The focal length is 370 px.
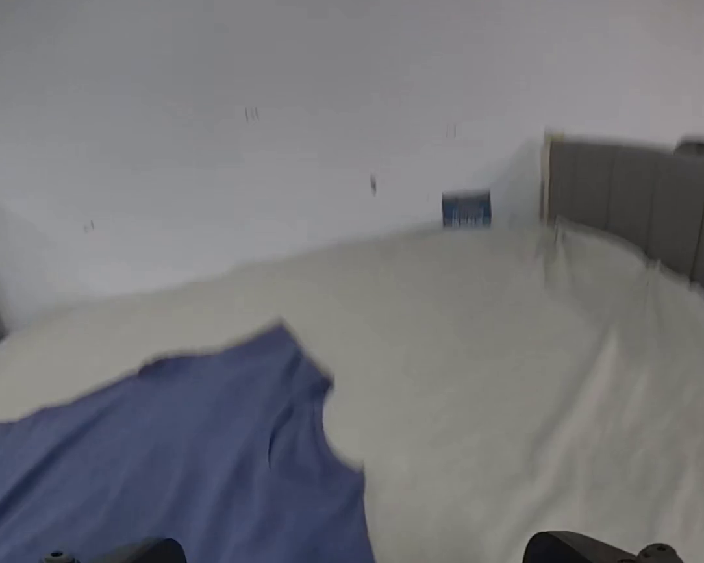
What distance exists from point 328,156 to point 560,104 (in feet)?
2.76

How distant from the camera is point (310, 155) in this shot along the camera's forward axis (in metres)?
1.12

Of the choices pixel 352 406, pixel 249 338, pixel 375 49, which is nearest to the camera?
pixel 352 406

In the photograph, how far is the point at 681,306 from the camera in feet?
1.63

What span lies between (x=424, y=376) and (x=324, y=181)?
2.751 feet

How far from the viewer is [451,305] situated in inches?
24.92

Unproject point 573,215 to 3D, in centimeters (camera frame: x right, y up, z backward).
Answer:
(64.8, 22.5, -97.7)

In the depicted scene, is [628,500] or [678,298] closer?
[628,500]

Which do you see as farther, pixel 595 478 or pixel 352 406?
pixel 352 406

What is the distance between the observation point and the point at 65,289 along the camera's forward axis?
1.13 m

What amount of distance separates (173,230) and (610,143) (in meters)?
1.30

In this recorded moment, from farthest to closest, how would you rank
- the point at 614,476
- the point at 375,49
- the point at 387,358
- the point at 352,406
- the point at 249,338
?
the point at 375,49
the point at 249,338
the point at 387,358
the point at 352,406
the point at 614,476

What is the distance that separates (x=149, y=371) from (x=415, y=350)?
0.42 meters

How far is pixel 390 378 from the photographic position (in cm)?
46.4

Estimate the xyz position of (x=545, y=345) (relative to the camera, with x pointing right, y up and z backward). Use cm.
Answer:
(28.1, -8.2, -48.3)

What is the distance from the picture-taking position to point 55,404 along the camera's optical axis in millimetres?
490

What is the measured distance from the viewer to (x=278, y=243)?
46.91 inches

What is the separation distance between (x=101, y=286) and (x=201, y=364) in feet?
3.04

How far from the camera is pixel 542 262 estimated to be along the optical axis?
0.76m

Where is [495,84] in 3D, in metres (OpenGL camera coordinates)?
(0.459, 0.682, -1.088)

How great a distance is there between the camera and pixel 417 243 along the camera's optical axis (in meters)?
1.02

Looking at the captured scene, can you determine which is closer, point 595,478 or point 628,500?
point 628,500

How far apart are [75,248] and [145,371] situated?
0.91 metres
